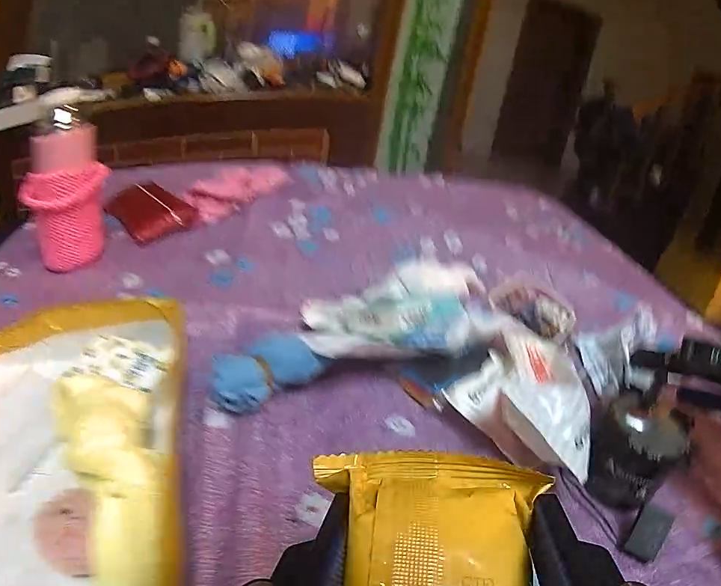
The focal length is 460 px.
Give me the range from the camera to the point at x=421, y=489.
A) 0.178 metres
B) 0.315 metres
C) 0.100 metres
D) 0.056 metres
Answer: C
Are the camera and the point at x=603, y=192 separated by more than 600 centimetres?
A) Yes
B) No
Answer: B
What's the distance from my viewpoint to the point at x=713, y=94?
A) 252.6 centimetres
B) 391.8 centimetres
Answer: A
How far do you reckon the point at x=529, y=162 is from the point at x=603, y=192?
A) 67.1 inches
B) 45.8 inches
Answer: A
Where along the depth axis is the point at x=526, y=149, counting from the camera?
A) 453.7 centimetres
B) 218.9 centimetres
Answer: A
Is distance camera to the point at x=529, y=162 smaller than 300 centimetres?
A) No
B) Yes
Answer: A
